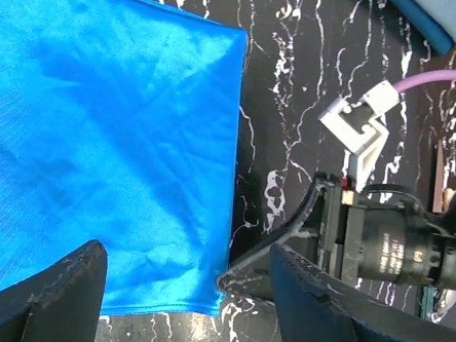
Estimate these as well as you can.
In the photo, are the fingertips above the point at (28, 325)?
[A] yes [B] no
[A] yes
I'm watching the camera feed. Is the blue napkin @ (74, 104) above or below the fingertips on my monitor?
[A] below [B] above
[B] above
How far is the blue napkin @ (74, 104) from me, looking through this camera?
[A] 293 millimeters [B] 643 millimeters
[A] 293 millimeters
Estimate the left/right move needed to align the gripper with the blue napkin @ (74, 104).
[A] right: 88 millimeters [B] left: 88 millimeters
[B] left: 88 millimeters
